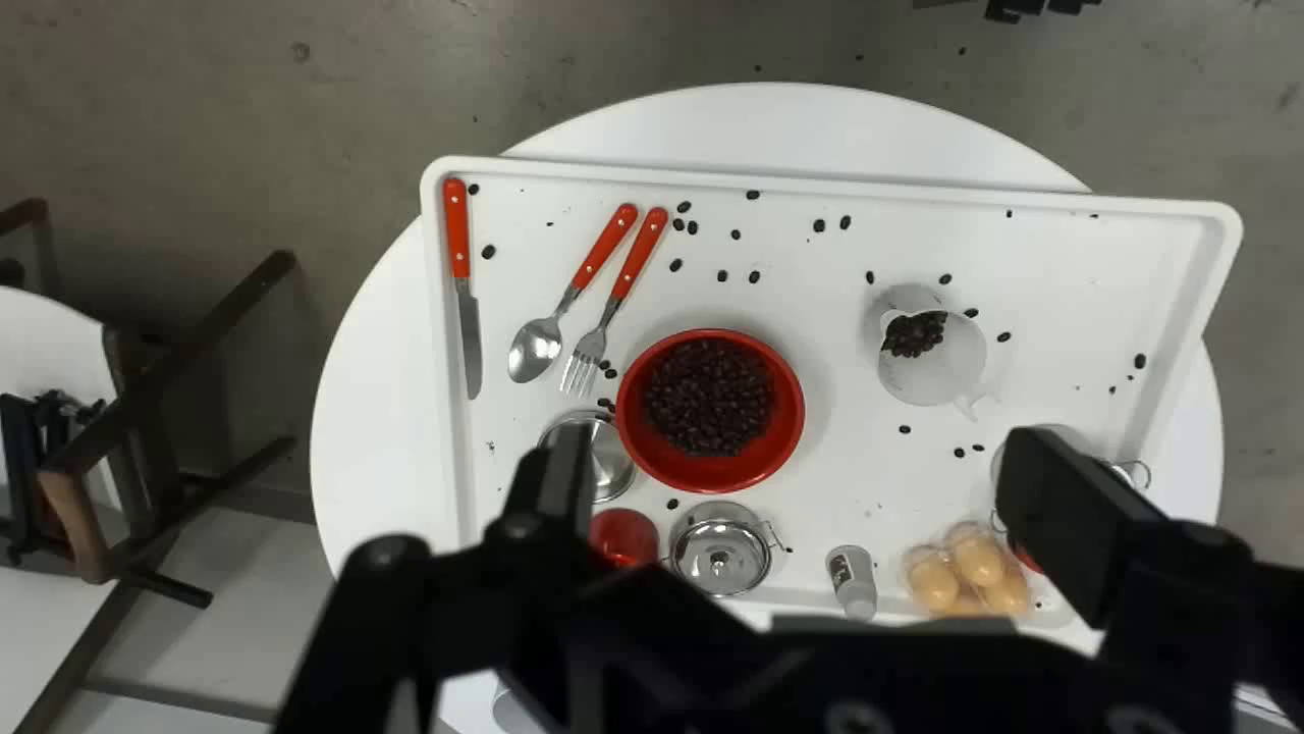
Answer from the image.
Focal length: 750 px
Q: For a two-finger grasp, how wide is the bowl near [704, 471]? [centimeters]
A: Looks like 16.5 cm.
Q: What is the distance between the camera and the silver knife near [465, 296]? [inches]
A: Depth: 26.8 in.
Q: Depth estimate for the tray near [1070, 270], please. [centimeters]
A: The tray near [1070, 270] sits about 63.0 cm away.
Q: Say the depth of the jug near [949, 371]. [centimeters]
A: About 67.4 cm from the camera.
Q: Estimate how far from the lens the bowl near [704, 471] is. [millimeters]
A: I'd estimate 696 mm.
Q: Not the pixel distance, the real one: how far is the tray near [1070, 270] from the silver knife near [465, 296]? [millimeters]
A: Roughly 526 mm in a straight line.
